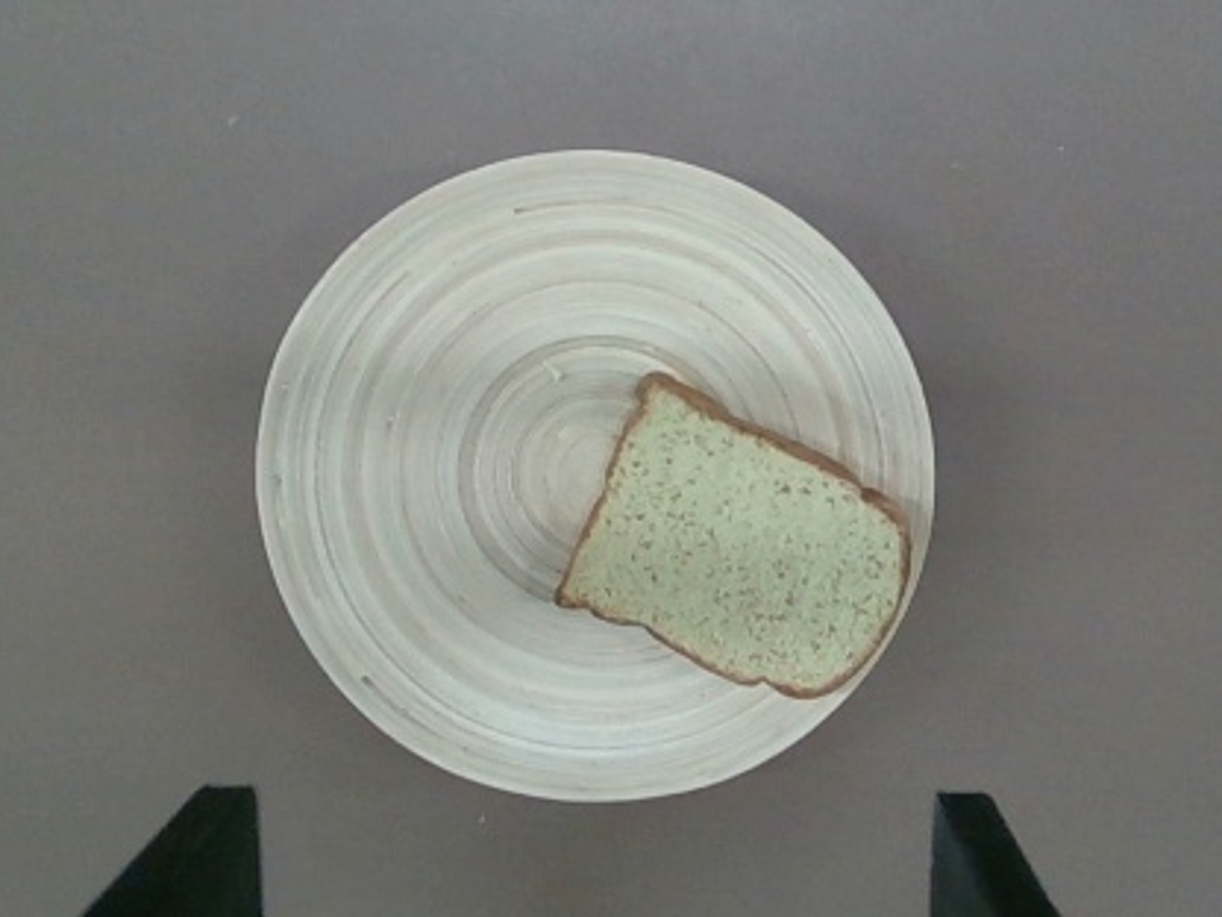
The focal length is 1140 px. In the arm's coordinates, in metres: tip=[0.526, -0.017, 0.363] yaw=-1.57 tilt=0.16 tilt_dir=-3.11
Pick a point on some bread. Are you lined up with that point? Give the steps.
Bread: at (732, 545)
Spot straight below the gripper: (644, 324)
Error right in the picture ~ 0.037 m
Error up in the picture ~ -0.095 m
Picture right, in the arm's axes = (cos(yaw), sin(yaw)) = (cos(-1.57), sin(-1.57)) = (0.001, -1.000)
Picture up, in the arm's axes = (-sin(yaw), cos(yaw)) = (1.000, 0.001)
Move = error right * picture right + error up * picture up = 0.037 * (0.001, -1.000) + (-0.095) * (1.000, 0.001) = (-0.095, -0.037) m
Target = tip + move = (0.526, -0.017) + (-0.095, -0.037) = (0.431, -0.054) m
Distance to move = sqrt((-0.095)**2 + (-0.037)**2) = 0.102 m
Lined up (within 0.02 m)? 0.102 >= 0.02, so no
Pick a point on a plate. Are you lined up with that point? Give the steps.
Plate: at (459, 371)
Spot straight below the gripper: (644, 324)
Error right in the picture ~ -0.084 m
Error up in the picture ~ -0.020 m
Picture right, in the arm's axes = (cos(yaw), sin(yaw)) = (cos(-1.57), sin(-1.57)) = (0.001, -1.000)
Picture up, in the arm's axes = (-sin(yaw), cos(yaw)) = (1.000, 0.001)
Move = error right * picture right + error up * picture up = -0.084 * (0.001, -1.000) + (-0.020) * (1.000, 0.001) = (-0.020, 0.084) m
Target = tip + move = (0.526, -0.017) + (-0.020, 0.084) = (0.506, 0.067) m
Distance to move = sqrt((-0.020)**2 + 0.084**2) = 0.086 m
Lined up (within 0.02 m)? 0.086 >= 0.02, so no
